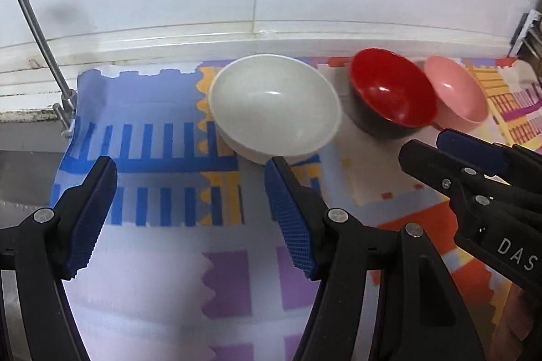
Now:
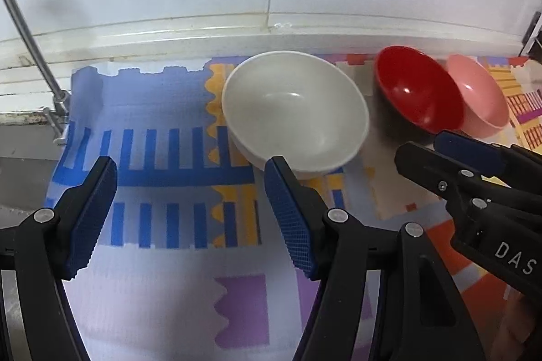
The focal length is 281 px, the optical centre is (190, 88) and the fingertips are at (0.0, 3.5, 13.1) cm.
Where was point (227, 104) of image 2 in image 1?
[214, 101]
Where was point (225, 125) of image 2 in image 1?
[213, 120]
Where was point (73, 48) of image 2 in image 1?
[79, 52]
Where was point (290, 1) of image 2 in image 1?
[273, 9]
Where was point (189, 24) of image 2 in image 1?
[182, 31]
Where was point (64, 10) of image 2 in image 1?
[71, 18]
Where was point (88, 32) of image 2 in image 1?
[92, 38]
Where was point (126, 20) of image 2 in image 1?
[126, 27]
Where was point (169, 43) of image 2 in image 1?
[165, 48]
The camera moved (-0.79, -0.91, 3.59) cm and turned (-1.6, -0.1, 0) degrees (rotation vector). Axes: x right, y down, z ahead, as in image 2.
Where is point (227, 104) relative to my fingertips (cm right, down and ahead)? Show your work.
Same point in image 1: (214, 101)
Lens distortion: small
With the camera's turn undone = (214, 101) rotated by (1.6, 0.1, 0) degrees = (214, 93)
Parallax in x = 214 - 227 = -13 px
Pixels from centre = 214 - 190 = 24 px
Depth = (focal length · move right - pixels from centre · move ahead) / parallax = (281 · (-0.79) - 24 · 3.59) / (-13) = (-221.99 - 86.16) / (-13) = -308.15 / (-13) = 23.7 cm
Right of the camera = (x - centre x) · depth / focal length = (227 - 190) · 23.7 / 281 = 3.1 cm
Down from the camera = (y - centre y) · depth / focal length = (104 - 88) · 23.7 / 281 = 1.3 cm
From the fingertips = (right, down, depth) - fingertips = (3.1, 1.3, 23.7) - (0.0, 3.5, 13.1) = (3.1, -2.2, 10.6) cm
Between the fingers? no
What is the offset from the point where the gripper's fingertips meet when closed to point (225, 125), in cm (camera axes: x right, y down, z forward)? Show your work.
Same point in image 1: (213, 120)
Lens distortion: small
With the camera's turn undone = (213, 120) rotated by (1.6, 0.1, 0) degrees = (213, 112)
Parallax in y = 112 - 125 = -13 px
Pixels from centre = 112 - 88 = 24 px
Depth = (focal length · move down - pixels from centre · move ahead) / parallax = (281 · (-0.91) - 24 · 3.59) / (-13) = (-255.71 - 86.16) / (-13) = -341.87 / (-13) = 26.3 cm
Right of the camera = (x - centre x) · depth / focal length = (225 - 190) · 26.3 / 281 = 3.3 cm
Down from the camera = (y - centre y) · depth / focal length = (125 - 88) · 26.3 / 281 = 3.5 cm
From the fingertips = (right, down, depth) - fingertips = (3.3, 3.5, 26.3) - (0.0, 3.5, 13.1) = (3.3, 0.0, 13.2) cm
Between the fingers? no
